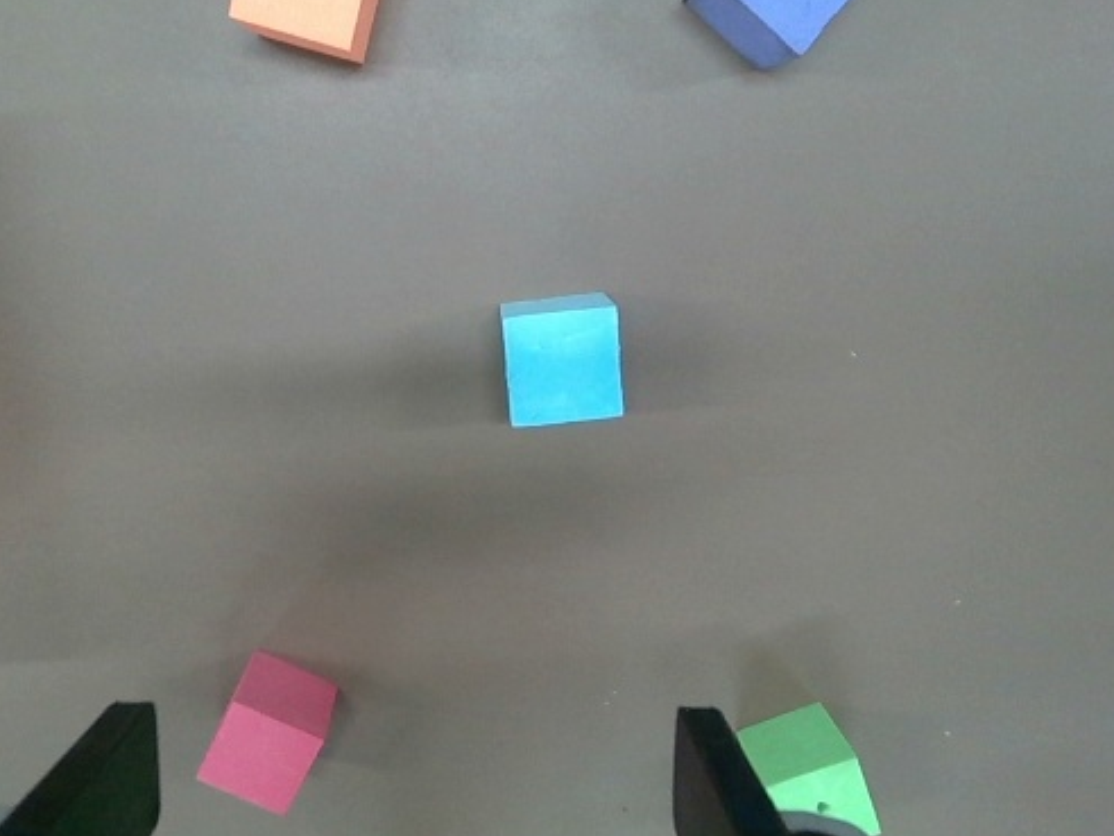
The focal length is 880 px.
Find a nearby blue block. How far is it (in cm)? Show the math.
Location: (562, 359)
Edges: (506, 365), (621, 355)
Size in pixels = √((621 - 506)² + (365 - 355)²) = 115 px
True size ≈ 6.0 cm
Depth = focal length · true size / size in pixels = 880 · 6.0 / 115 = 45.9 cm
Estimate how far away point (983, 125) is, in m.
0.50
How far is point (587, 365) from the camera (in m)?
0.46
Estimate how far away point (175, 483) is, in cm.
53.8
